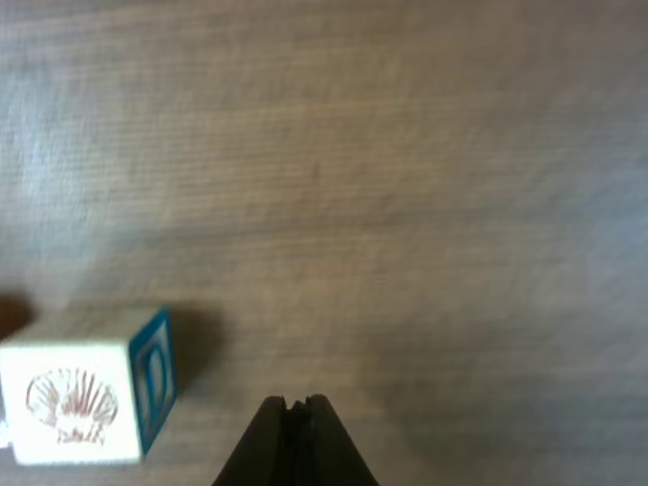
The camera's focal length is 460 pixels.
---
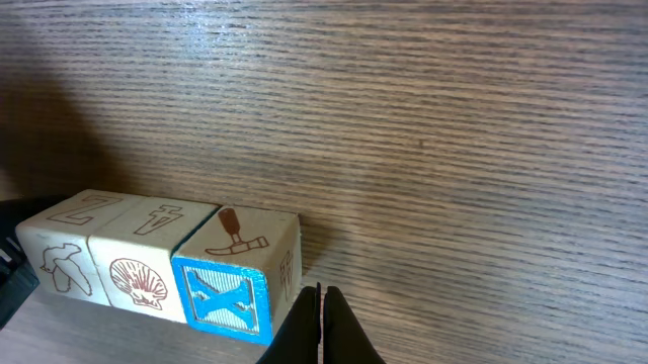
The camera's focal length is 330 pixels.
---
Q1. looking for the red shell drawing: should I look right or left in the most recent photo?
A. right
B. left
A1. B. left

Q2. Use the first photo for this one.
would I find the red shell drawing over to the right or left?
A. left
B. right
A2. A. left

